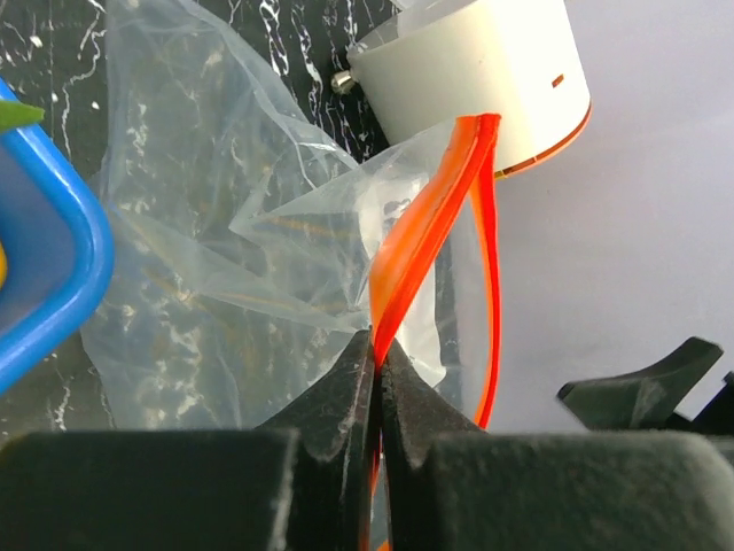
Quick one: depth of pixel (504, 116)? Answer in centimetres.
49.6 centimetres

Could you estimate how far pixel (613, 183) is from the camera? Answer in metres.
0.709 metres

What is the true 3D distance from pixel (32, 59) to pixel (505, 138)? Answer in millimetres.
402 millimetres

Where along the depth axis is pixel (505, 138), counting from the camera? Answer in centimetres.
50.7 centimetres

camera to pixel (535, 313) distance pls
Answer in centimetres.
76.9 centimetres

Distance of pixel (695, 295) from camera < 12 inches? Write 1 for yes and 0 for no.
0

